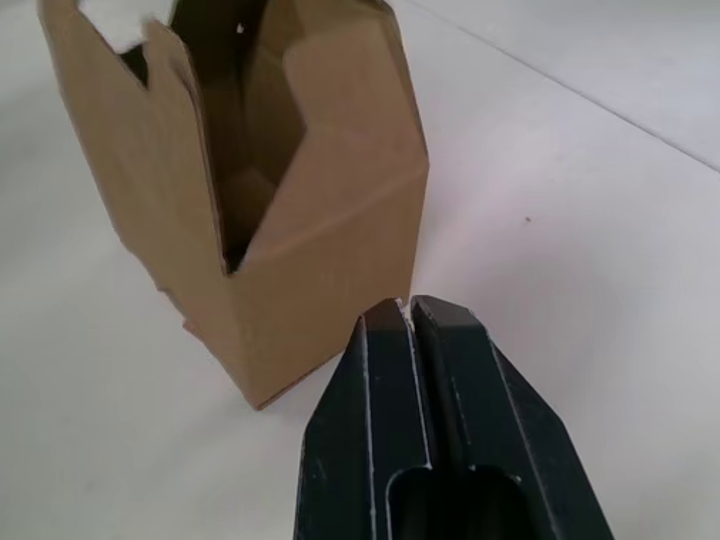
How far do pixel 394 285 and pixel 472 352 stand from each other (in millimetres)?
94

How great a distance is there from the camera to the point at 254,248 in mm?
138

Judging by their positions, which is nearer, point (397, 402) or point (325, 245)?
point (397, 402)

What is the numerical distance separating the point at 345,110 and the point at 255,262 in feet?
0.14

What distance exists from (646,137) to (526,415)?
0.22 meters

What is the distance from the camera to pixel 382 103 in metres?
0.14

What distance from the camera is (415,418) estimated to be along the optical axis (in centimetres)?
6.4

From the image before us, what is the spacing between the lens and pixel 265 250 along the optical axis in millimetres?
140

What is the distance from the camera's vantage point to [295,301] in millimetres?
154

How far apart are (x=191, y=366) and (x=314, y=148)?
0.08 m

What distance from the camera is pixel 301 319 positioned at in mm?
158

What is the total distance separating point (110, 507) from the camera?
15.2cm

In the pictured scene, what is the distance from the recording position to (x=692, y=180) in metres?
0.23

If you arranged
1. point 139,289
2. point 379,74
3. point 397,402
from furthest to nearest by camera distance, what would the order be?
point 139,289
point 379,74
point 397,402

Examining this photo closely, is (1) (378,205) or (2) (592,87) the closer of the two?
(1) (378,205)

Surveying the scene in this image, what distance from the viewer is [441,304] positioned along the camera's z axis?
0.09m

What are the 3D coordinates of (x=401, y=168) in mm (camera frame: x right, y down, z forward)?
(11, -26, 146)

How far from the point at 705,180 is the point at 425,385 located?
0.21 metres

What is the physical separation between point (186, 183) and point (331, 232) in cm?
3.7

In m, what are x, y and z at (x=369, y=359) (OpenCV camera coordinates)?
(0.001, 0.012, 0.071)

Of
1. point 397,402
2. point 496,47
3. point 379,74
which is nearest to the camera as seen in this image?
point 397,402

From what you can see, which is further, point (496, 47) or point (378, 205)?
point (496, 47)

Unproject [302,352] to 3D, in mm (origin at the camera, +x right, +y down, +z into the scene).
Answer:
(-17, 25, 166)
